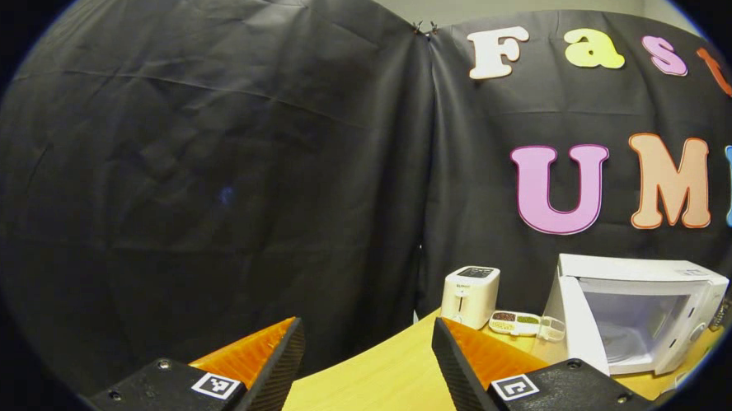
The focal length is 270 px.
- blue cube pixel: no blue cube in this image
- small divided tray position in the image: (x=525, y=324)
- estimated depth of the spot at (x=362, y=291): 64 centimetres
